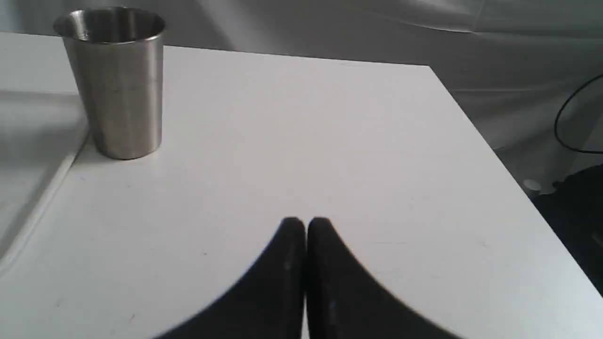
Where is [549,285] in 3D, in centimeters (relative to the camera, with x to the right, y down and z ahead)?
(20.9, 10.7, 35.9)

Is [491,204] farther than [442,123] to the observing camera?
No

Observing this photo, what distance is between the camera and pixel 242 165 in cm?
42.9

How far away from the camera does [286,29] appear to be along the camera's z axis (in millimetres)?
1074

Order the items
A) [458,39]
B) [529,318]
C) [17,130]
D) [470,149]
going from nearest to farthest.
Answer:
[529,318] → [17,130] → [470,149] → [458,39]

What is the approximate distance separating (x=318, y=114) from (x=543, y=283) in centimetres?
30.6

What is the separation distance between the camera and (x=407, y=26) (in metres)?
1.10

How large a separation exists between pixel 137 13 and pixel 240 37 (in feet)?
2.28

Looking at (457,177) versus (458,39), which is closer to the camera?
(457,177)

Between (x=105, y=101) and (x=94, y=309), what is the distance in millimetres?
176

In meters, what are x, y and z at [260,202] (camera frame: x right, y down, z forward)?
(-0.038, 0.040, 0.387)

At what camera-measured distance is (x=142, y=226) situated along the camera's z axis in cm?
34.0

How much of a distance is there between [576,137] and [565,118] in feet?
0.32

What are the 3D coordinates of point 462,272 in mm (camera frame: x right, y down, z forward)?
(135, 96, 355)

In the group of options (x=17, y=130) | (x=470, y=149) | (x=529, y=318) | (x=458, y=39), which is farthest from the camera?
(x=458, y=39)

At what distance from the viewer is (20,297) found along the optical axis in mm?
273

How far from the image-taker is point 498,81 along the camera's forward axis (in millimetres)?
1225

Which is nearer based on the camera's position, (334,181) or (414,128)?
(334,181)

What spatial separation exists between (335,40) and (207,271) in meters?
0.90

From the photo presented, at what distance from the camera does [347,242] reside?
36.2 centimetres

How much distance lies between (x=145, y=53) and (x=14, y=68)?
270mm

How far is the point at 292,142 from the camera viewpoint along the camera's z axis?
1.564 ft

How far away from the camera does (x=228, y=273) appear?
1.036ft
